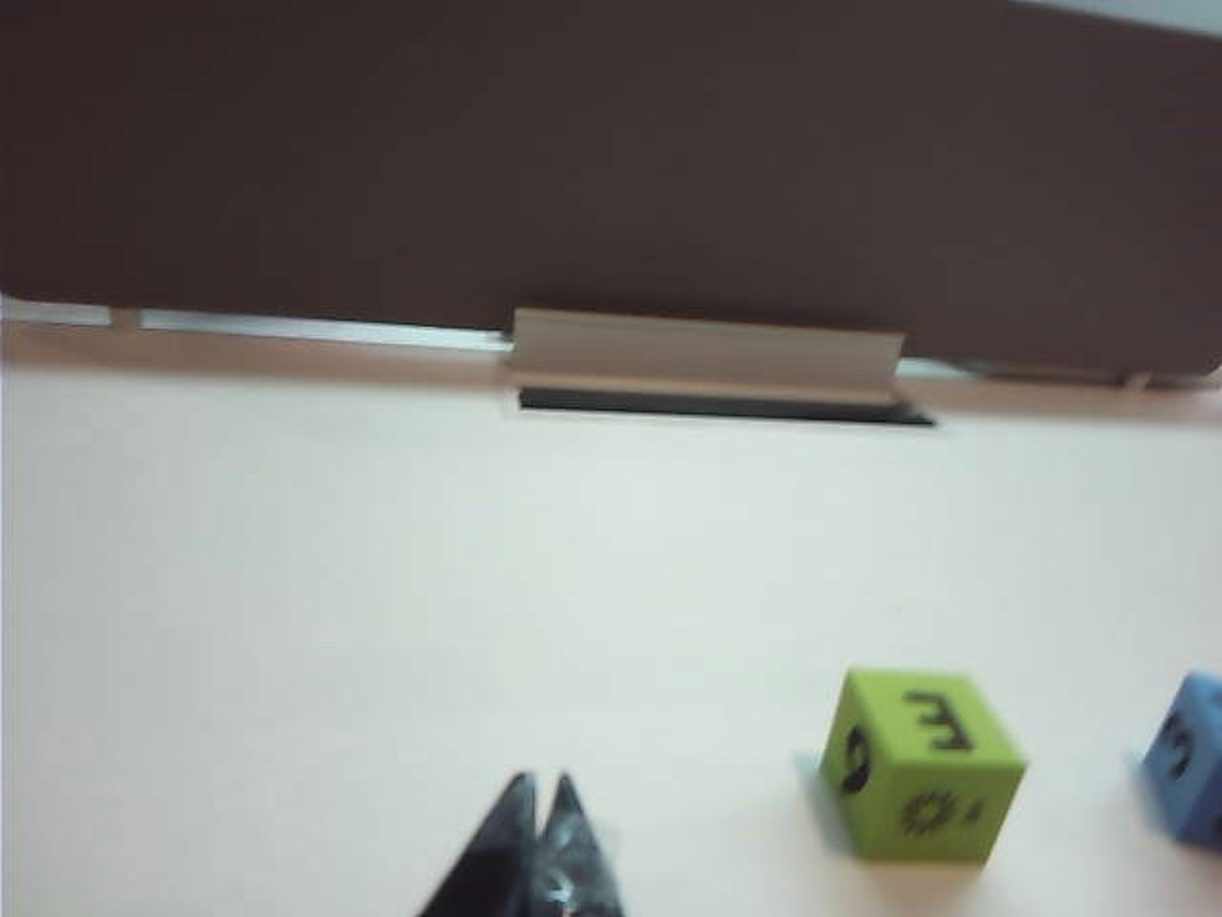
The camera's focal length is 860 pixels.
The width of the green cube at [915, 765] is 75 mm.
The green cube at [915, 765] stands 51 mm high.
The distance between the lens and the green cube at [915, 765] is 309 mm.
